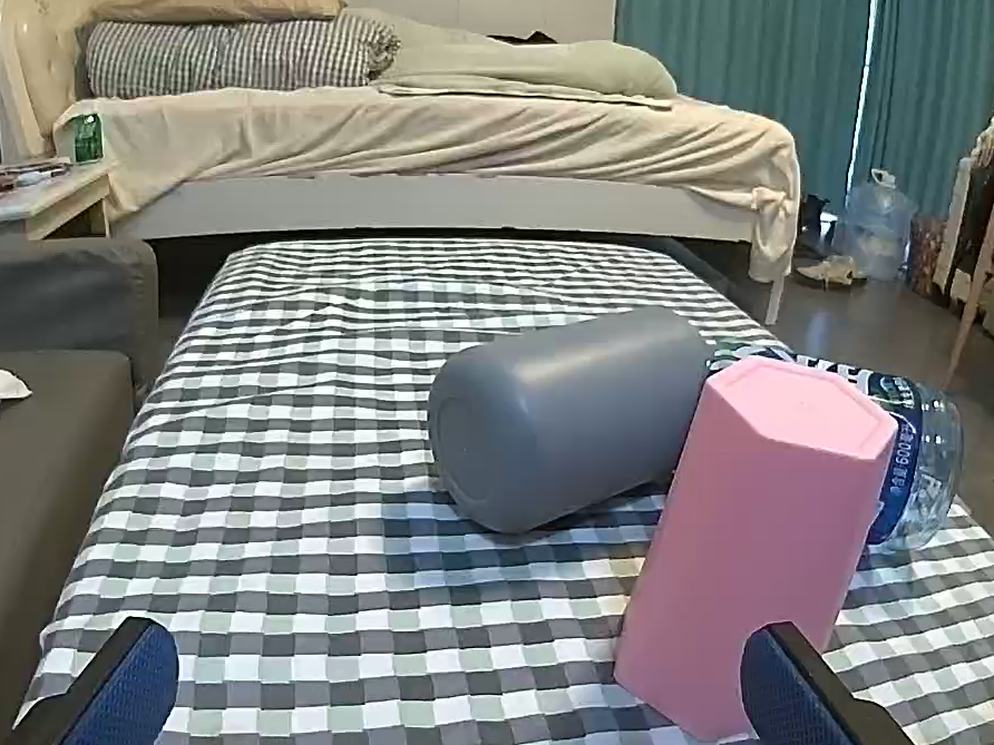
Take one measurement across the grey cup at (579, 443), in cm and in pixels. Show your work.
Physical span ≈ 6.7 cm
Opposite edges: (554, 326), (593, 508)
Span in pixels = √((593 - 554)² + (508 - 326)²) = 186 px
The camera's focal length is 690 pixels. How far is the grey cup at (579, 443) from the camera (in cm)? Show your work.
Depth = focal length · physical span / span in pixels = 690 · 6.7 / 186 = 24.9 cm
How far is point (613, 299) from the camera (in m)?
0.488
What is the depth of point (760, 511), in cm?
14.8
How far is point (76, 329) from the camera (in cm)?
84.9
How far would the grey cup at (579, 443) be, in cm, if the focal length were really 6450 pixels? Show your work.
Depth = focal length · physical span / span in pixels = 6450 · 6.7 / 186 = 232.3 cm
